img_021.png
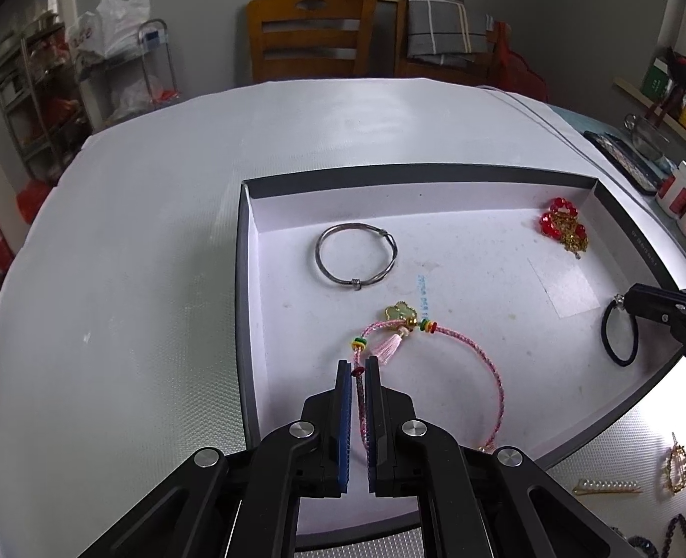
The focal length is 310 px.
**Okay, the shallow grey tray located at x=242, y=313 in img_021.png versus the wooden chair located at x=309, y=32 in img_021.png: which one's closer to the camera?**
shallow grey tray

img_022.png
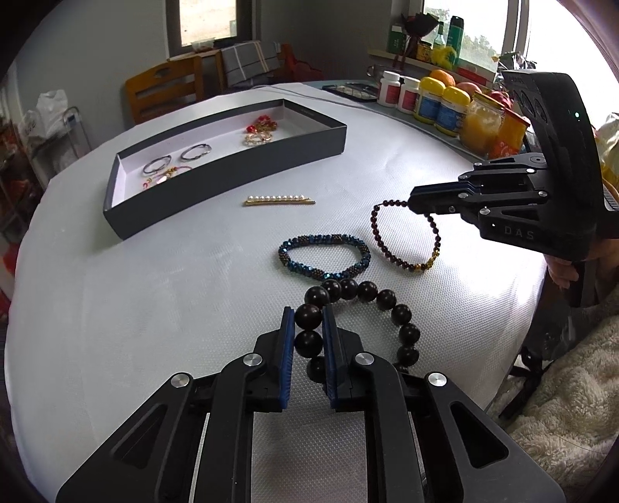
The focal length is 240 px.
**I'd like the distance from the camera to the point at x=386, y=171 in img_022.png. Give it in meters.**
0.279

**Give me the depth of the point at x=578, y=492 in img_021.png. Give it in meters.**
0.095

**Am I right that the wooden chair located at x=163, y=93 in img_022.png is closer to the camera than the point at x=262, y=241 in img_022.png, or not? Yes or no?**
No

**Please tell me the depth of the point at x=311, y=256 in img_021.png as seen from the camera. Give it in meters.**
0.180

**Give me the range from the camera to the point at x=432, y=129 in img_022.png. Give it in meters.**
0.420

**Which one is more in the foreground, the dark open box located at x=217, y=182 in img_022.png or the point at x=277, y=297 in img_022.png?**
point at x=277, y=297 in img_022.png

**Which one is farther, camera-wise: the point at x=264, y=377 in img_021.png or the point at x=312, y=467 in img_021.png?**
point at x=264, y=377 in img_021.png

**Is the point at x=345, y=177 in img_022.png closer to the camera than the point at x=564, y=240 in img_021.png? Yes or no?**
No

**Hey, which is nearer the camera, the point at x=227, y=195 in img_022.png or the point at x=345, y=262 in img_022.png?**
point at x=345, y=262 in img_022.png

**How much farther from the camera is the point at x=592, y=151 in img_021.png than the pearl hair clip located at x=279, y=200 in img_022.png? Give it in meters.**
0.108

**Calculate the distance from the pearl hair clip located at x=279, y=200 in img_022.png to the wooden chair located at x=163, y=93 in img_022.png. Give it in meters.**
1.204

